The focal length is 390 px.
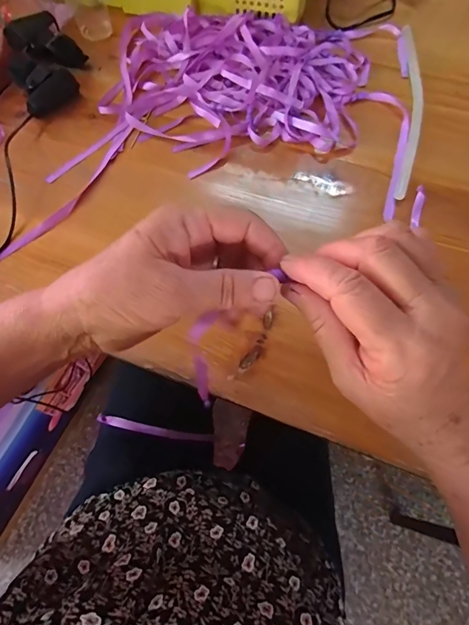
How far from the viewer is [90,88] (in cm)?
54.1

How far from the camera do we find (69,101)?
0.52 meters

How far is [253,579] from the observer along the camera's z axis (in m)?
0.32

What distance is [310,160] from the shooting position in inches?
18.28

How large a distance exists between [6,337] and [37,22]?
1.838ft

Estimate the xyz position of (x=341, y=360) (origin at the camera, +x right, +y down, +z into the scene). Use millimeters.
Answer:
(56, 25, 203)

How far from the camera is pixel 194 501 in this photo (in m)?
0.37

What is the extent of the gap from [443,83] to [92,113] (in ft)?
1.51

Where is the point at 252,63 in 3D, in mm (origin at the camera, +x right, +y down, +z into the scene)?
(23, -310, 483)

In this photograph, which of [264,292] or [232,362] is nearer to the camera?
[264,292]

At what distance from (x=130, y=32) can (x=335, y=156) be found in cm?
36.0

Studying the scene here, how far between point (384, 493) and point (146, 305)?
1029mm

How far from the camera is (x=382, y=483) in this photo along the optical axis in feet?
3.30

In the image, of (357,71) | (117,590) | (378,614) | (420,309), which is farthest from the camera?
(378,614)

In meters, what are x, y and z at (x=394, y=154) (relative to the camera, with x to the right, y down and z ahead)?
(0.187, -0.186, 0.455)

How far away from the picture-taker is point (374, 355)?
0.18m

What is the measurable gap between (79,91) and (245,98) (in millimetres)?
234

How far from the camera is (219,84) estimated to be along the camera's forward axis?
512 mm

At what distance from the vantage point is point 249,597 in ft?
0.99

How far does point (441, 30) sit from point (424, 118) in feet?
0.68

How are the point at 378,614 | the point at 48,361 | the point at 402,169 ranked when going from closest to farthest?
the point at 48,361 < the point at 402,169 < the point at 378,614

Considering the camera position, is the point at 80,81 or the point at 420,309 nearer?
the point at 420,309
